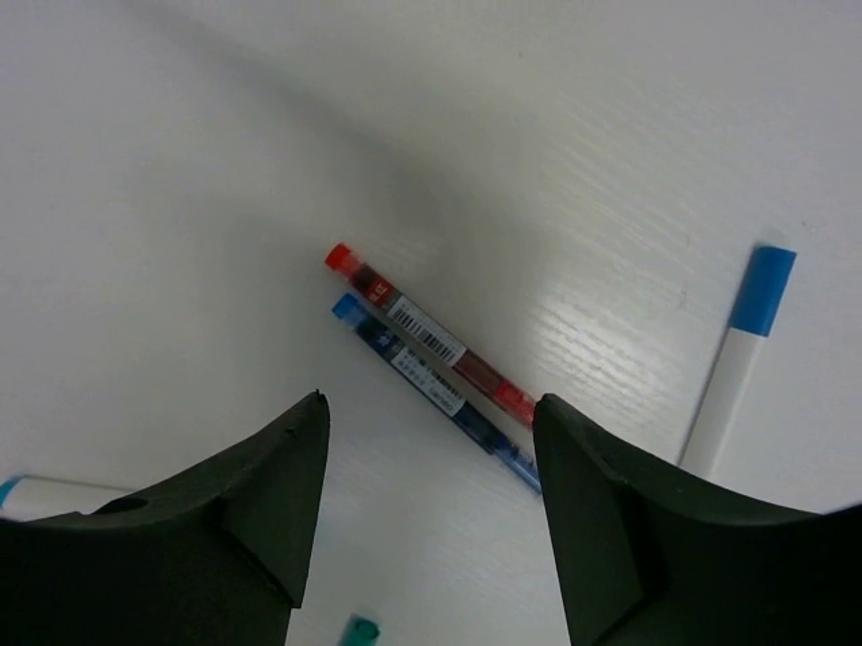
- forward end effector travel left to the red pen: 0.06 meters
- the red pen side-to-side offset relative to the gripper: 0.03 meters to the left
